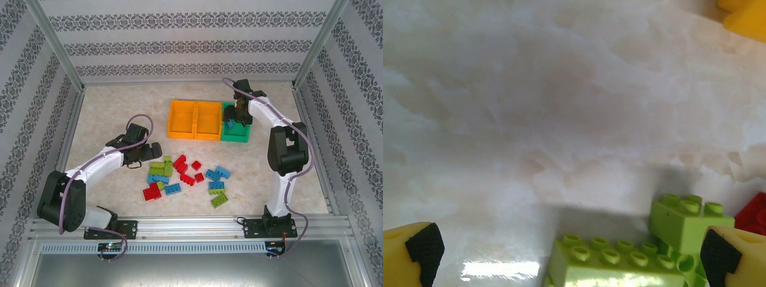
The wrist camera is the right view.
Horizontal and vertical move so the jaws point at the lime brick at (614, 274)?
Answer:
2.1 centimeters to the right, 4.4 centimeters down
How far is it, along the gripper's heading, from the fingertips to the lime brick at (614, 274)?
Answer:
1.9 centimeters
